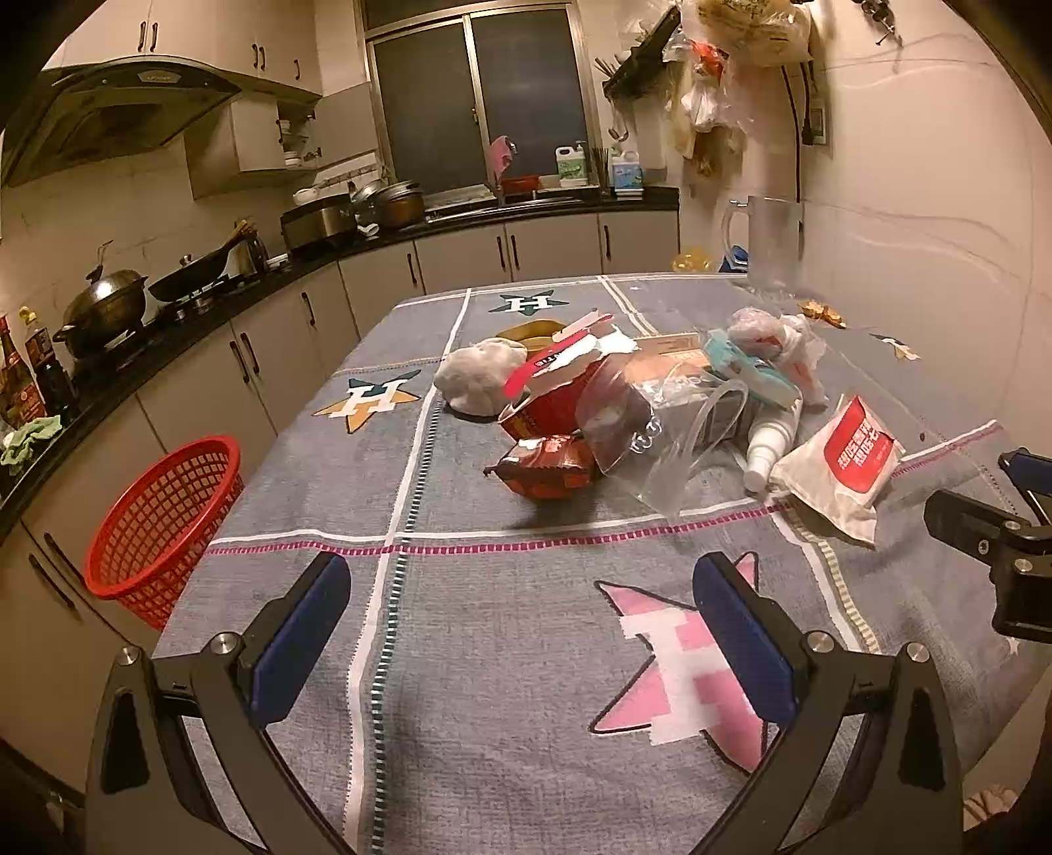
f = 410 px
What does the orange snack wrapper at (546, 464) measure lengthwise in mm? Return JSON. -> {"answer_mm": 47}
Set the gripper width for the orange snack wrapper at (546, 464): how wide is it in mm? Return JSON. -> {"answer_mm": 30}
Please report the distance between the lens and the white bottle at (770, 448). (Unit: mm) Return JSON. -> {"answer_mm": 196}
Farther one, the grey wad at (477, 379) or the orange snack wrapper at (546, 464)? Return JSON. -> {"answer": "grey wad"}
